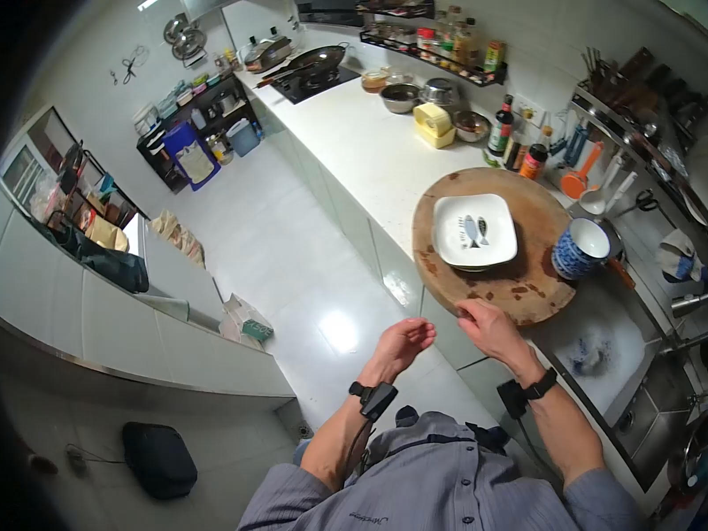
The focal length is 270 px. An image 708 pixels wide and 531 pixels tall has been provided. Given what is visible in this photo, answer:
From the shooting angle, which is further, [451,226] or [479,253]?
[451,226]

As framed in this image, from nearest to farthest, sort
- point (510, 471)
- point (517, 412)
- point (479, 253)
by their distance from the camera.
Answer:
point (510, 471) < point (517, 412) < point (479, 253)

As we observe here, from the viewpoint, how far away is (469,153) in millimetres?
845

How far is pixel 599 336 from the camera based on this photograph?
22.65 inches

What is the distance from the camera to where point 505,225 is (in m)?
0.56

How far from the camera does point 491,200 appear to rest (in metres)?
0.58

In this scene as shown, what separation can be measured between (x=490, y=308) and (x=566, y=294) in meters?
0.31

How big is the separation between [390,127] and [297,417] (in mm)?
1517

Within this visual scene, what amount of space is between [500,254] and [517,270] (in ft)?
0.30

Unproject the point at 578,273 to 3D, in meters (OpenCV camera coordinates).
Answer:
(0.496, 0.013, 0.458)

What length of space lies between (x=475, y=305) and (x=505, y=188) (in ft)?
1.43

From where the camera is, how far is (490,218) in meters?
0.58

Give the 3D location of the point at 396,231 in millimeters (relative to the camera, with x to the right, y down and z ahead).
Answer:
(120, -99, 771)

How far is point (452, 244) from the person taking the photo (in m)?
0.60

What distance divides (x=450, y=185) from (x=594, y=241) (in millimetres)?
426

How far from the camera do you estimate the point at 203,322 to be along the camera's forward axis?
123.6cm

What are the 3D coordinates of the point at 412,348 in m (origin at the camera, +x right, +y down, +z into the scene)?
(0.118, 0.170, 0.534)

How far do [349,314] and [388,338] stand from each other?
40.11 inches

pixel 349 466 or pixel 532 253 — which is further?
pixel 532 253

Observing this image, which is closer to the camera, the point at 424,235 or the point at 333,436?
the point at 333,436

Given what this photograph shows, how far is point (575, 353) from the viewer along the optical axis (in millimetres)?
591

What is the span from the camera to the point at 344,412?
1.351 ft

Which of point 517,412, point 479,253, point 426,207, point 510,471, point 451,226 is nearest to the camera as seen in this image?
point 510,471
